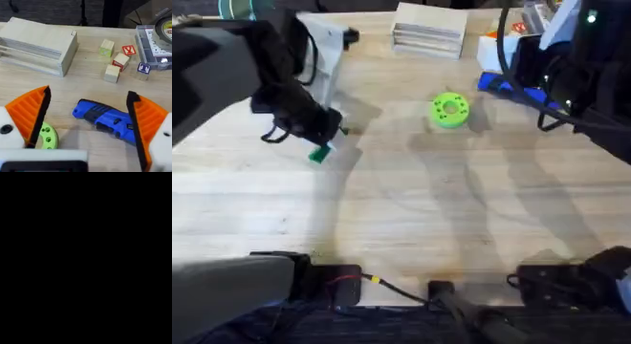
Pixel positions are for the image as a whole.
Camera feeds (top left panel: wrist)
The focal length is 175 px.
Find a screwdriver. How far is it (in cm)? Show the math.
Location: (104, 119)
Opposite edges: (102, 131), (113, 107)
Size in the image = sqrt((113 - 102)^2 + (131 - 107)^2) = 26 px
Actual size: about 5.1 cm
Depth = focal length * actual size / size in the image = 175 * 5.1 / 26 = 34.3 cm
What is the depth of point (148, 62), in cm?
41.9
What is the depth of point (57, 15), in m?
1.909
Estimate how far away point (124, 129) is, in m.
0.323
